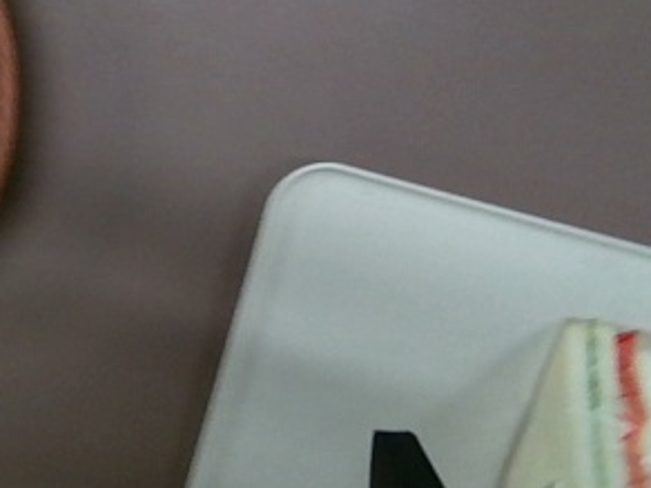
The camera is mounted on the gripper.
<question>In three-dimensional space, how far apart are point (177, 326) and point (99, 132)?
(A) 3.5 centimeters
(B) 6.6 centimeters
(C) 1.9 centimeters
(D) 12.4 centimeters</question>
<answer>(D)</answer>
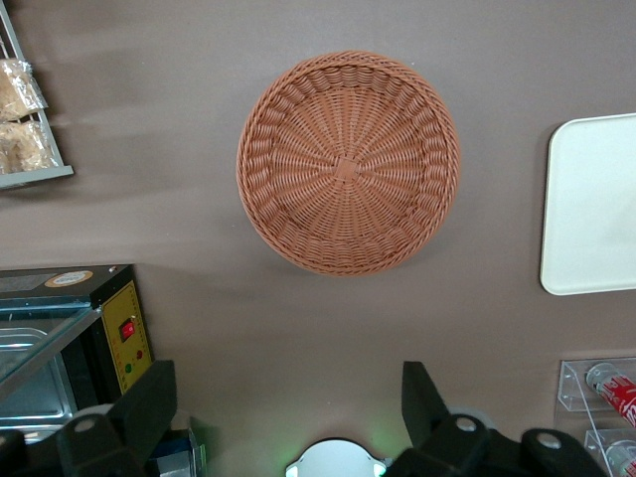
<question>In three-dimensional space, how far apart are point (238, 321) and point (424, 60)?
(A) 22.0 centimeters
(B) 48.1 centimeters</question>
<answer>(B)</answer>
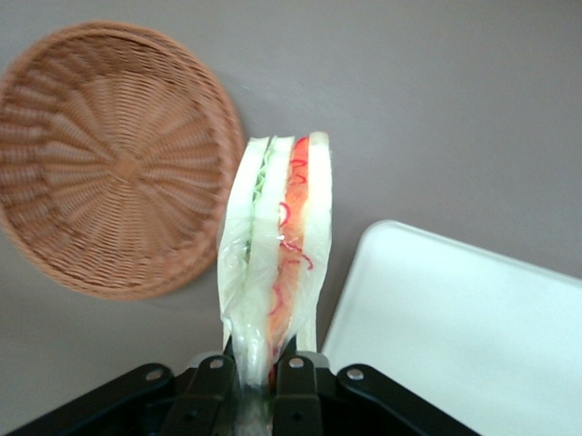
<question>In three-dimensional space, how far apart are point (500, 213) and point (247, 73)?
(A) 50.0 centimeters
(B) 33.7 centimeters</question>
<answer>(B)</answer>
